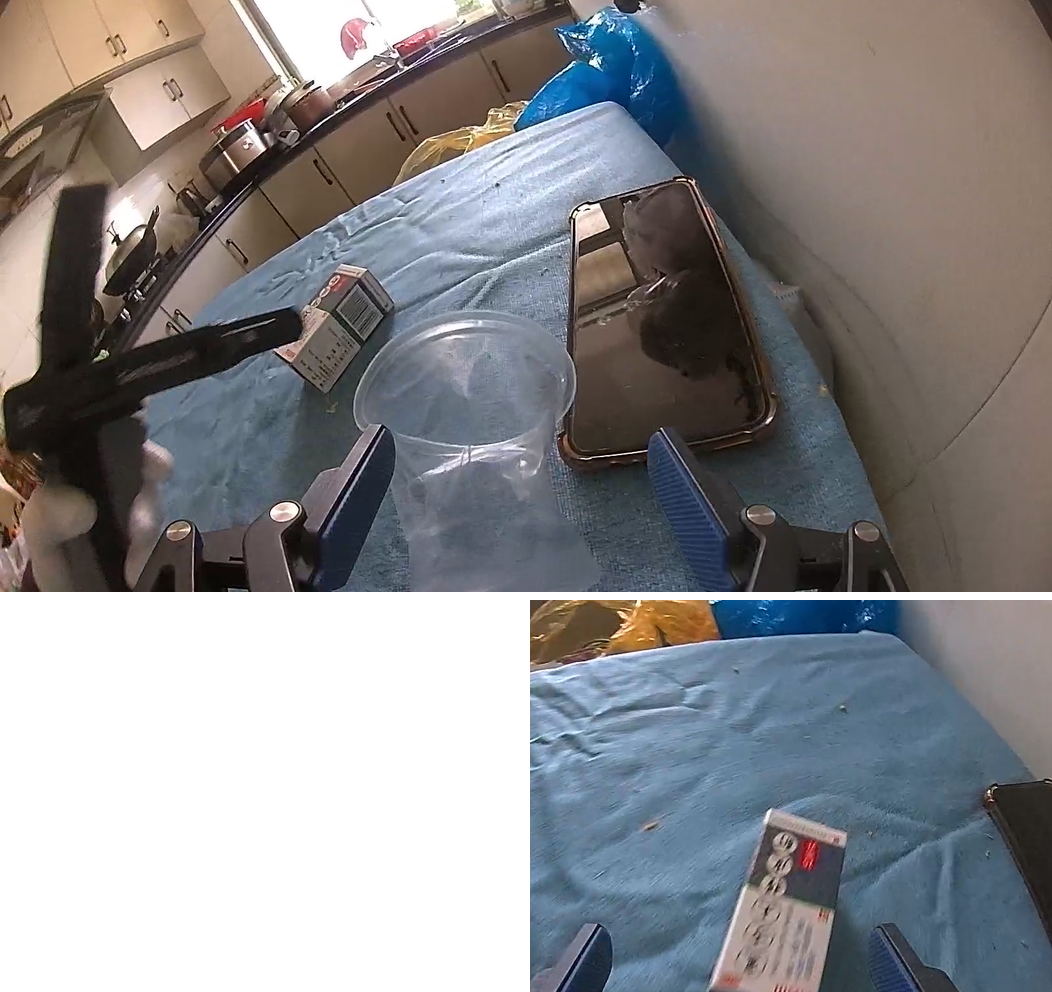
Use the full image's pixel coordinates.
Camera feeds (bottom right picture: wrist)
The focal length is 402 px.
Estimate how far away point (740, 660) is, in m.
0.30
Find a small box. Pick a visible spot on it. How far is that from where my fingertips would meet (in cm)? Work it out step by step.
Where the fingertips would meet: pixel (740, 927), depth ≈ 13.1 cm
Small box: pixel (780, 913), depth ≈ 13.5 cm
Ahead = object depth − fingertip depth = 13.5 − 13.1 = 0.4 cm
Right of the fingertips ≈ 1.4 cm
Down from the fingertips ≈ -0.3 cm
Total distance = √(ahead² + right² + down²) = √(0.4² + 1.4² + (-0.3)²) = 1.5 cm
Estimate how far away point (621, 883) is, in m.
0.18
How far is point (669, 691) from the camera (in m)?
0.27
